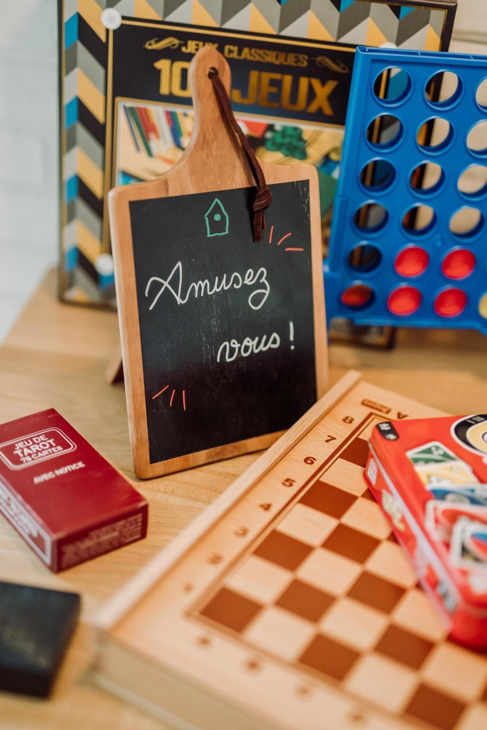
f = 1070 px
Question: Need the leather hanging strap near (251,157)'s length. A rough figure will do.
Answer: I make the leather hanging strap near (251,157) about 0.11 m.

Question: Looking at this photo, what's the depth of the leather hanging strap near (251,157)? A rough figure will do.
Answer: The leather hanging strap near (251,157) sits about 0.65 m away.

